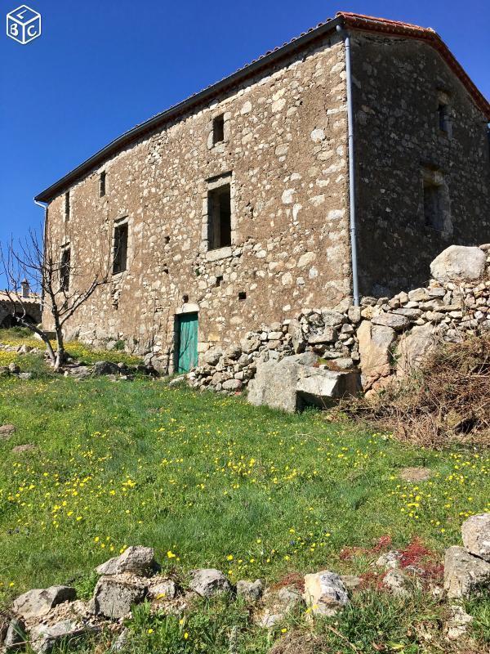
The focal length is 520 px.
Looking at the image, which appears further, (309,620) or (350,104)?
(350,104)

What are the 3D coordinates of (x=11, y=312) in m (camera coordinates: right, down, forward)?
(-11.64, -0.71, 25.66)

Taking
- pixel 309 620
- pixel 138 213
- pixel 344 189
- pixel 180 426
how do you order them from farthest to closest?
1. pixel 138 213
2. pixel 344 189
3. pixel 180 426
4. pixel 309 620

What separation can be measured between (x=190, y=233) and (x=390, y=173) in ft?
16.6

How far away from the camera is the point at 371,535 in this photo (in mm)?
3936

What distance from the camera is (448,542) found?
3.69 m

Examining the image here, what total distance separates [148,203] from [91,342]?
4862 millimetres

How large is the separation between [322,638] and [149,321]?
38.6 ft

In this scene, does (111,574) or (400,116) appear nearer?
(111,574)

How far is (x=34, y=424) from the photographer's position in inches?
281

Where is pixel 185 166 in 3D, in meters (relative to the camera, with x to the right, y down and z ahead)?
(-1.53, -4.14, 13.30)

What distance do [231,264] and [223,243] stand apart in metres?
2.80

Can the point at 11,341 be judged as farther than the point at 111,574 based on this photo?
Yes

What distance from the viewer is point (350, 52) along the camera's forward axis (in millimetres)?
9922

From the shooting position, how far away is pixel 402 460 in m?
5.61

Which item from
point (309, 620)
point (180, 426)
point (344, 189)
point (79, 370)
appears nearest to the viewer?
point (309, 620)

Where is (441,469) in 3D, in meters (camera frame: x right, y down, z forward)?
(1.98, 1.43, 5.19)

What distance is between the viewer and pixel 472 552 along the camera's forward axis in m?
3.24

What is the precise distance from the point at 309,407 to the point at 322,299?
236 cm

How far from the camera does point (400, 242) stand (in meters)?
10.3

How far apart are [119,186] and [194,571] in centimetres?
1427

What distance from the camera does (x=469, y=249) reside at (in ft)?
26.5

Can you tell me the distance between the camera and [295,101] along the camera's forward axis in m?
10.7
